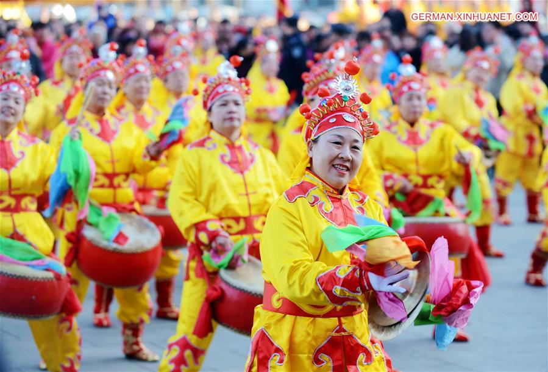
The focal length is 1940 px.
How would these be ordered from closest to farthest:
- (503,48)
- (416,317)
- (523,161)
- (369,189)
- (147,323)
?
(416,317), (369,189), (147,323), (523,161), (503,48)

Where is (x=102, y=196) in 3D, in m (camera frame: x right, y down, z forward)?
(-1.12, 0.07, 12.72)

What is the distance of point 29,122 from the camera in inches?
754

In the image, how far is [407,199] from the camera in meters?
13.5

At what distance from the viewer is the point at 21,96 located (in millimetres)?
11031

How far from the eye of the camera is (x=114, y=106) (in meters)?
15.2

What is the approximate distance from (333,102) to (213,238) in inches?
114

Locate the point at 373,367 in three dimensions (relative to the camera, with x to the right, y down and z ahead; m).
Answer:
(0.37, 0.67, 7.15)

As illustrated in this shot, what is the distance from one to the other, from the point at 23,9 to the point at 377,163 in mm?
32190

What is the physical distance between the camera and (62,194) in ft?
37.1

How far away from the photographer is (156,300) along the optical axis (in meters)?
14.7

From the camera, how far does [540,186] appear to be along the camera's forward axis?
68.2ft

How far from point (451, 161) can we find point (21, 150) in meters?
3.93

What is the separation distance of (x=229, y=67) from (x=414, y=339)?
307cm

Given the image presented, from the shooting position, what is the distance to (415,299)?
625cm

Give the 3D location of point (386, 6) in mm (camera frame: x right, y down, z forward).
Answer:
(2188, -3483, 37625)

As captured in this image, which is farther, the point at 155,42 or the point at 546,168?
the point at 155,42

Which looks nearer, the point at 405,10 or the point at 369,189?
the point at 369,189

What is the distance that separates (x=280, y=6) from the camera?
37687 millimetres

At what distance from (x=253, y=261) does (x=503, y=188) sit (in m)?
12.0

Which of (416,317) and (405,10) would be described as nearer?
(416,317)

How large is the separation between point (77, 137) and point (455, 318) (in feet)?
17.6

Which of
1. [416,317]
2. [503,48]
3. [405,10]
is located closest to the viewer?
[416,317]
